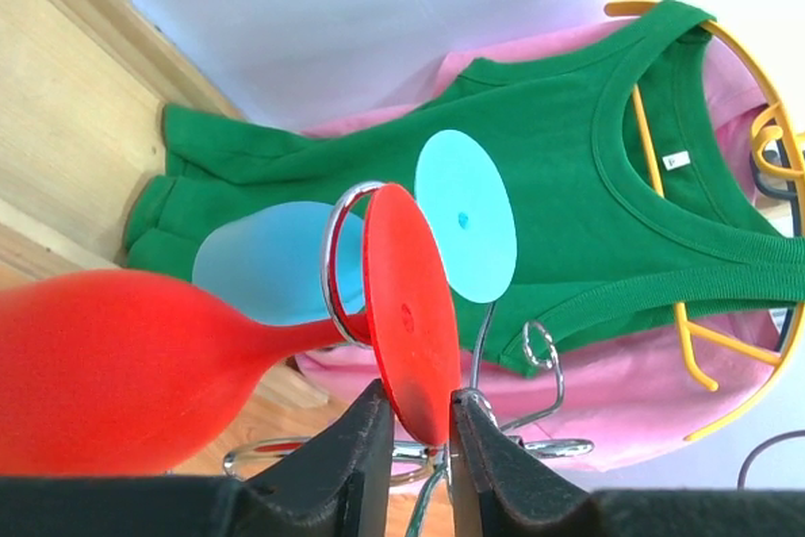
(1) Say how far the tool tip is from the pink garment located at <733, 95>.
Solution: approximately 40 cm
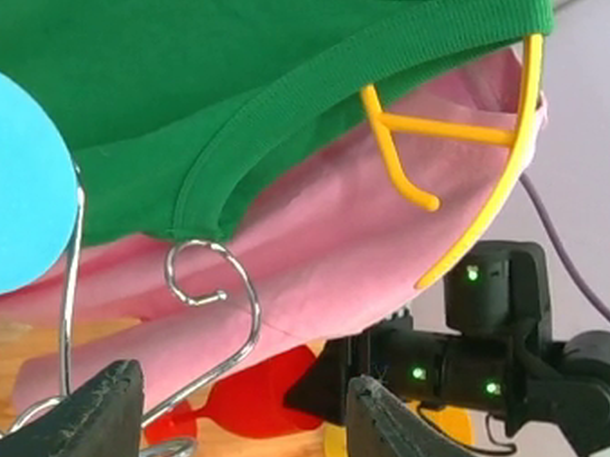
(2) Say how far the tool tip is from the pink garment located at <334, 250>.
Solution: approximately 21 cm
